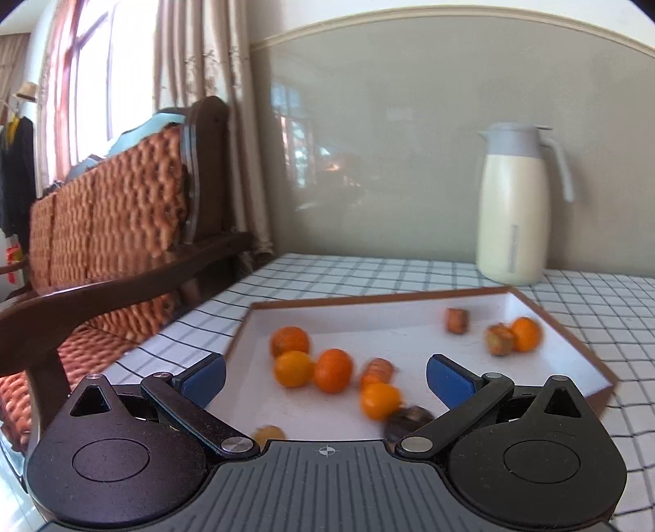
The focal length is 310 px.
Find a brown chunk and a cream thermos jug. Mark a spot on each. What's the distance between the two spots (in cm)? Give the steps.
Brown chunk: at (455, 316), depth ≈ 32.4 cm
Cream thermos jug: at (515, 198), depth ≈ 40.2 cm
Offset across the image ≈ 22.6 cm
Depth offset = 40.2 - 32.4 = 7.8 cm
Straight-line distance = sqrt(offset across the image^2 + depth offset^2) = sqrt(22.6^2 + 7.8^2) = 23.9 cm
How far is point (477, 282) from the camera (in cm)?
47.9
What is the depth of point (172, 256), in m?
0.512
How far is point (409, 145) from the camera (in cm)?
56.7
